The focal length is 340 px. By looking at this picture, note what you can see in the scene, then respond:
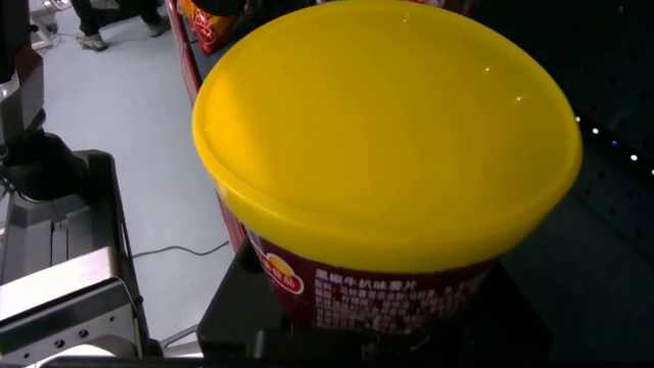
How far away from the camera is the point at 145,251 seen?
55.63 inches

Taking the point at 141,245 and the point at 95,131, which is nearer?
the point at 141,245

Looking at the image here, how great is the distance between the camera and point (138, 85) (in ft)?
6.700

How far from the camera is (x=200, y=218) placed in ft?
4.751

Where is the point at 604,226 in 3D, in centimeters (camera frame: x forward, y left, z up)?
(30.0, -25.5, -3.9)

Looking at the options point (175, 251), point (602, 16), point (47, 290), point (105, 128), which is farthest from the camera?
point (105, 128)

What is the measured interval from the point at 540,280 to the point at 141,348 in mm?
442

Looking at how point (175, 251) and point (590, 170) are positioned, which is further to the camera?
point (175, 251)

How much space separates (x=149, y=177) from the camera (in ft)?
5.339

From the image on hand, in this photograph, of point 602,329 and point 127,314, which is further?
point 127,314

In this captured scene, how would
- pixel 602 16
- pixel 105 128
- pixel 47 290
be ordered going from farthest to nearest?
pixel 105 128, pixel 47 290, pixel 602 16

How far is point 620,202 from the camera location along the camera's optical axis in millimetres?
284

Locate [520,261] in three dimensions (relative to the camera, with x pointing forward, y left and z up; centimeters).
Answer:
(30.2, -18.0, -7.0)

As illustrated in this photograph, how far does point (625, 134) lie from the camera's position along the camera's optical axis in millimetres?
269

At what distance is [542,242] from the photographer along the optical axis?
30.9 centimetres

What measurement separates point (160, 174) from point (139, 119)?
46.4cm

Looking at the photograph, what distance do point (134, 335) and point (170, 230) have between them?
1.119 m

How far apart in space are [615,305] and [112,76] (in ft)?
8.484

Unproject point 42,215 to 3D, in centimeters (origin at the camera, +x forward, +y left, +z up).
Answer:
(48.9, 41.1, -4.6)

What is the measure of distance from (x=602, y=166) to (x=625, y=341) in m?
0.143

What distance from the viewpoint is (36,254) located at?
0.456 meters

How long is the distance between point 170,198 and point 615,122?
1582mm

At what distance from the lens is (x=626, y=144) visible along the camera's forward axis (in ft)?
0.887
